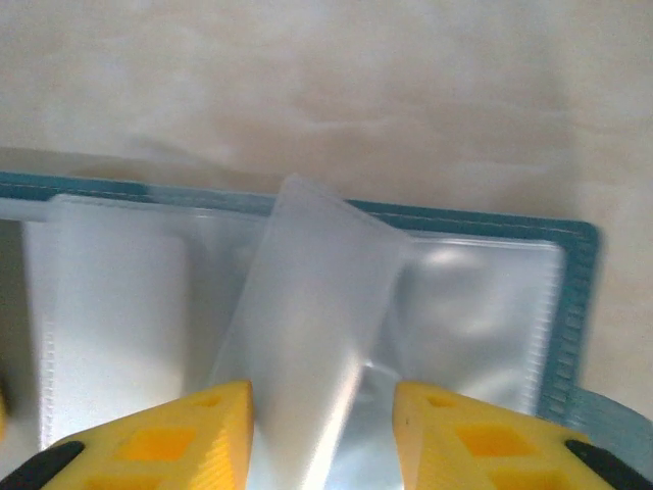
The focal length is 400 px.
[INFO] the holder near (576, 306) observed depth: 0.093 m
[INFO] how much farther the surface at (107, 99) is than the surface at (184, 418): 0.024 m
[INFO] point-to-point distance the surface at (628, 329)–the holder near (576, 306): 0.015 m
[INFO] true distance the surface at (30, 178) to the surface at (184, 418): 0.071 m
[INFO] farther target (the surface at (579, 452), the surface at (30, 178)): the surface at (30, 178)
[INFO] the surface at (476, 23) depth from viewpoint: 0.088 m
